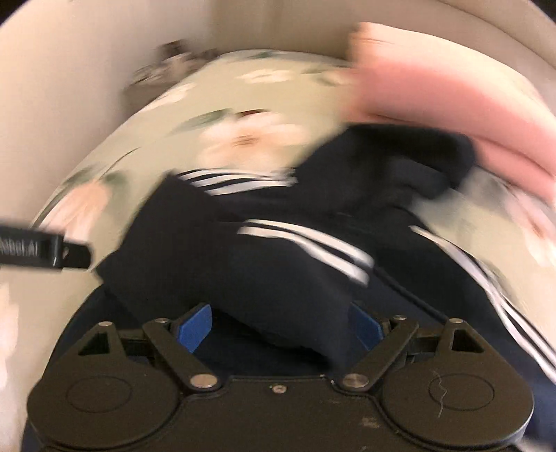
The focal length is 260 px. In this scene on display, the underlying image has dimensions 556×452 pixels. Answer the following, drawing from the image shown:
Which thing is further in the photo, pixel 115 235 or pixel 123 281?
pixel 115 235

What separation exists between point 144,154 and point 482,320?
23.84 inches

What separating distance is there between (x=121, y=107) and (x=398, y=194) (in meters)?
1.453

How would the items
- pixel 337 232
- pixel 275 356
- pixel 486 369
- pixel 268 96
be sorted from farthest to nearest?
pixel 268 96
pixel 337 232
pixel 275 356
pixel 486 369

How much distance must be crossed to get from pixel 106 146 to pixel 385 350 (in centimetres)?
65.5

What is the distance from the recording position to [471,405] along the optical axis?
0.039 metres

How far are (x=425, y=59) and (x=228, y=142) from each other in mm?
418

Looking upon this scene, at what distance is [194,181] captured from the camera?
36.3 cm

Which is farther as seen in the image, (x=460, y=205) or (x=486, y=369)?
(x=460, y=205)

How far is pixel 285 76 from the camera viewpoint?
0.661m

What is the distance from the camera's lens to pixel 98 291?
0.801ft

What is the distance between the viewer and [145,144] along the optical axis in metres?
0.459

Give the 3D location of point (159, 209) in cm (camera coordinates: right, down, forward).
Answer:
(-16.6, -4.7, 32.1)

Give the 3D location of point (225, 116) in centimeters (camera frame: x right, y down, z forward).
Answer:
(-12.4, -27.9, 51.2)

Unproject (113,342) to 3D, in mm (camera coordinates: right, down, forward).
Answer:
(-56, 32, 68)

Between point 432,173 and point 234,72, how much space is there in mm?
687

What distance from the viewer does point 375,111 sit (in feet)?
1.395

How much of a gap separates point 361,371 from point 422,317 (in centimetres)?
23.1

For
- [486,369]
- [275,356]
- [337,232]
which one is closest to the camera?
[486,369]

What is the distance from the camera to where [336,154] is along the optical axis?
0.376m

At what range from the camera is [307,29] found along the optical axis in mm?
698

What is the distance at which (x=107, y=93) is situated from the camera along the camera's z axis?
94.8 cm

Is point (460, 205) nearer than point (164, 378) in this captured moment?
No
